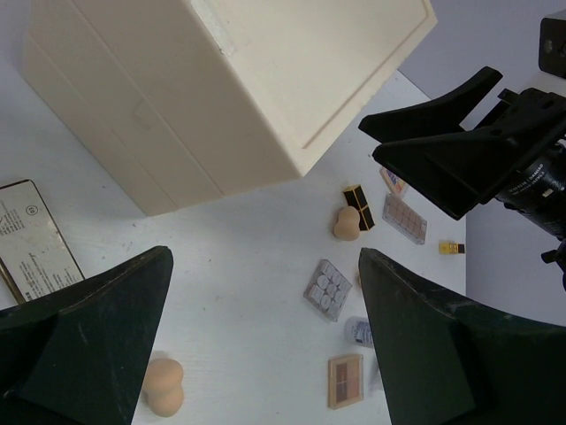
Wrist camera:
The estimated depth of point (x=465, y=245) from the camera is 83 cm.
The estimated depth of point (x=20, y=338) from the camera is 6 cm.
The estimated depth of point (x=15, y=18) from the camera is 31 cm.
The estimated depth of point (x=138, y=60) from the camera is 20 cm.
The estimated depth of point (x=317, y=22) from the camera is 20 cm.
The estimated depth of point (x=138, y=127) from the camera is 25 cm.
